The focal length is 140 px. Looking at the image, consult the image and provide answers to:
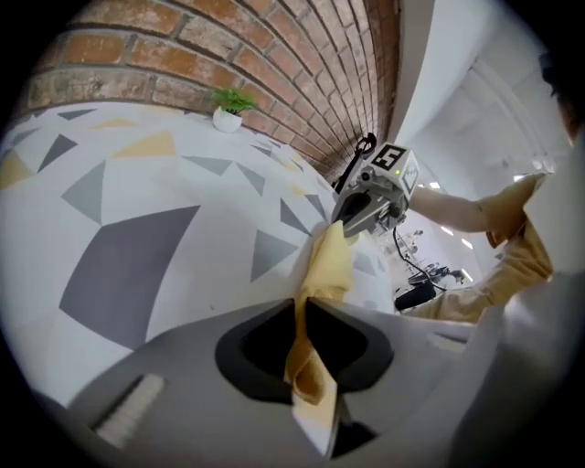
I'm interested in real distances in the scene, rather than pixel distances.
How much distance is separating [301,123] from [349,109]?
12.07 inches

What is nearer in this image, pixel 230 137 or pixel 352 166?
pixel 230 137

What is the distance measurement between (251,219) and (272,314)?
0.331 feet

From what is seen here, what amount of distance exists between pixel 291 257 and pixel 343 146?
0.97m

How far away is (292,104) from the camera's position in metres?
0.34

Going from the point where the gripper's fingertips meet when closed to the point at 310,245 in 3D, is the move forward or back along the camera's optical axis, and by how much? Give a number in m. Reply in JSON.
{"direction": "forward", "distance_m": 0.080}

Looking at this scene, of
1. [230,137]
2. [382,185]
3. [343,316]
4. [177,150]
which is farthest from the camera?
[230,137]

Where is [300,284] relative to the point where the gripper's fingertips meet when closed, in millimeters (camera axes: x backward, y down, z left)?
(-28, 2, 3)

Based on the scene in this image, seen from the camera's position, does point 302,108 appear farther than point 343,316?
Yes

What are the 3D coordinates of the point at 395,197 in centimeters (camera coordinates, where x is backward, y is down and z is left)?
(-19.5, -5.7, -16.7)

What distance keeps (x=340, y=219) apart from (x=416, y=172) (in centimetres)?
16.7

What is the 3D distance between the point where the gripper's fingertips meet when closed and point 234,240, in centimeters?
7.8

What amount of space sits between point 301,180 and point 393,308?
1.253ft

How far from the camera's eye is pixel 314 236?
0.701 feet

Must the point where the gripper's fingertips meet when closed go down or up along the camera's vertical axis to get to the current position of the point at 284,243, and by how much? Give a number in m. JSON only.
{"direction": "up", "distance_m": 0.040}

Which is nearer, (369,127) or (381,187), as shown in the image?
(381,187)

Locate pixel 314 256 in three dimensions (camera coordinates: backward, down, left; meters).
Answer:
(-0.172, 0.031, -0.025)

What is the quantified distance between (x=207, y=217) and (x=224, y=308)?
0.08 m

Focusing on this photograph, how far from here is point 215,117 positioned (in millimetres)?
203

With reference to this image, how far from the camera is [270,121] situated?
1.165 feet

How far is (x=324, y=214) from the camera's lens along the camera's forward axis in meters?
0.30

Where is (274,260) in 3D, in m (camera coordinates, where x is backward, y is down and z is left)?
(-0.134, 0.029, 0.020)

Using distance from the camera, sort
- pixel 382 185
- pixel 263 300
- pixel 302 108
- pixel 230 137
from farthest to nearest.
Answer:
pixel 302 108 > pixel 230 137 > pixel 382 185 > pixel 263 300

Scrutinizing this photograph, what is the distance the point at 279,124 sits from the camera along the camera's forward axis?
389 mm

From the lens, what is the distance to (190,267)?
81 millimetres

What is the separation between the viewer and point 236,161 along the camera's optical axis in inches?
7.82

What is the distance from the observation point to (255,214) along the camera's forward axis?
0.16 meters
